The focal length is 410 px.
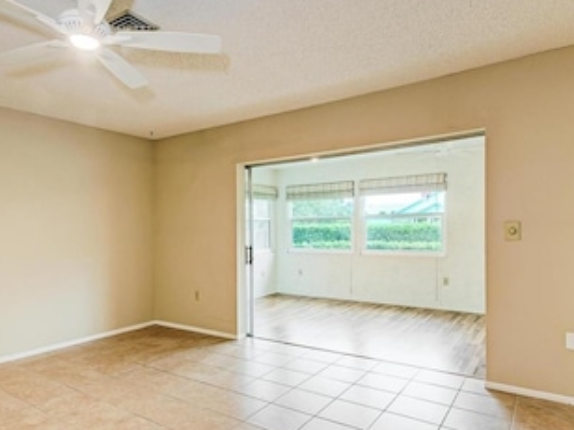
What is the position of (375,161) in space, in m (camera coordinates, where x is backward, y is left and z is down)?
(-6.84, -1.29, -0.84)

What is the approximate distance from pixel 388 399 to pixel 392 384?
31 centimetres

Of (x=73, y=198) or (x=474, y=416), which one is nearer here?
(x=474, y=416)

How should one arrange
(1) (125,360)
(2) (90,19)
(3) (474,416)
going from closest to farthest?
(2) (90,19)
(3) (474,416)
(1) (125,360)

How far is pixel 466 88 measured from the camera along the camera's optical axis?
3541 millimetres

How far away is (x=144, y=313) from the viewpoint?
5129mm

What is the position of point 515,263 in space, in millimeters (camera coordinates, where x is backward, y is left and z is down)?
(-3376, -1643, 372)

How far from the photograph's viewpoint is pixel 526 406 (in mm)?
3137

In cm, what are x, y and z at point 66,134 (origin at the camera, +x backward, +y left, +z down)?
(-421, 247, -88)

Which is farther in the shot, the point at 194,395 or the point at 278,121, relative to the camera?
the point at 278,121

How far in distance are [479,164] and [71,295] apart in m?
5.67

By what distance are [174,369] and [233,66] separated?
2663mm

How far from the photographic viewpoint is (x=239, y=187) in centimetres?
470

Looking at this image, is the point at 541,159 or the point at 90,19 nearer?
the point at 90,19

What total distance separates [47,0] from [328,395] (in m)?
3.19

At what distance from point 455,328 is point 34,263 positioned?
4936 millimetres

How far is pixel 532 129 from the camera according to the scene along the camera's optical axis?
3332 mm

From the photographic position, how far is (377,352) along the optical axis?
4.30 meters

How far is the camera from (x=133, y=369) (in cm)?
355

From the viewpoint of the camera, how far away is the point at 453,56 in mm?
3216

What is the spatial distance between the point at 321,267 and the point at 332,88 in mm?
4117

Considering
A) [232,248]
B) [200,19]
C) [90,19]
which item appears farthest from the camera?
[232,248]

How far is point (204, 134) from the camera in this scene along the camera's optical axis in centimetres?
493
